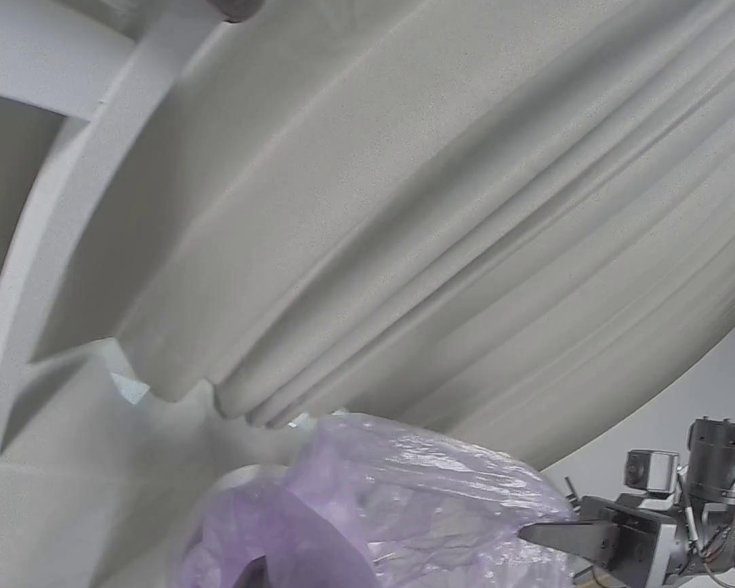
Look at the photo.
Question: Ranking the surface at [575, 262] and the surface at [57, 153] by distance from the camera, which comes out farther?
Answer: the surface at [575, 262]

Question: Estimate the real-world distance between the surface at [539, 505] and the surface at [160, 173].
Answer: 0.412 m

Question: Tell me the distance from the viewpoint to the surface at [160, 173].
Answer: 0.294 m

Question: Looking at this photo, is the surface at [306, 98] or the surface at [489, 280] farther from where the picture was taken?
Answer: the surface at [489, 280]

Question: what is distance of the surface at [539, 505] to the camera
Answer: 0.203 m

Question: How much distance separates the camera from the surface at [415, 257]?
Answer: 0.454 m

Question: Taking depth into account, what's the distance between the surface at [575, 262] and the surface at [415, 257]?
Answer: 0.508 m

